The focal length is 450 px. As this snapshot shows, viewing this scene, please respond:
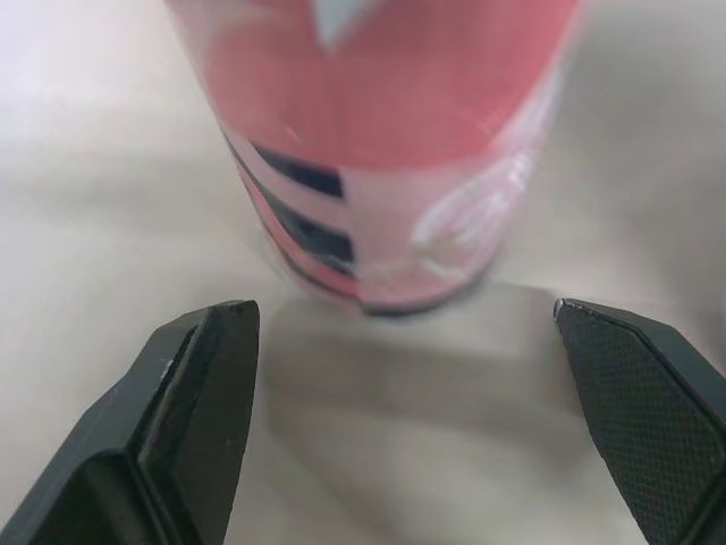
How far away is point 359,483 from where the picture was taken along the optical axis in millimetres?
90

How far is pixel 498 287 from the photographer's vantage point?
0.11 m

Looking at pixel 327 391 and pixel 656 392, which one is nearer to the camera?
pixel 656 392

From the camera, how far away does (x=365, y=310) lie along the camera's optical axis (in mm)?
102

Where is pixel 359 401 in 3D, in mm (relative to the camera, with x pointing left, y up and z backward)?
(1, -28, -97)

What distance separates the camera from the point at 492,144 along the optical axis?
63 mm

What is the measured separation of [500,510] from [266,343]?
6.2 centimetres

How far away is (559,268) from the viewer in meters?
0.11

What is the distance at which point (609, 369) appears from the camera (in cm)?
8.1

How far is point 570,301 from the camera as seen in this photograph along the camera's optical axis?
0.09m

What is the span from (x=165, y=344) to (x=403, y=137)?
49 millimetres

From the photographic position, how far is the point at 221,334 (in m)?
0.08

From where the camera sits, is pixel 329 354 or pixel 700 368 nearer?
pixel 700 368

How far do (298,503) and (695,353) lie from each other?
0.250 ft

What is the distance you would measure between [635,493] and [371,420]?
49 mm

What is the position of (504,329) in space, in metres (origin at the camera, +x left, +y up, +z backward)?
(-0.033, -0.013, -0.104)

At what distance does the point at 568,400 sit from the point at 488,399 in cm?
1.8

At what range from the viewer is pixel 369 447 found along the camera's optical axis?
9.3 centimetres

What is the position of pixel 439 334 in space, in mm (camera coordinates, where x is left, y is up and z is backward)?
(-17, -14, -104)

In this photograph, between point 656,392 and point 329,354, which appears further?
point 329,354

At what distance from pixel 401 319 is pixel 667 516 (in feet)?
0.20
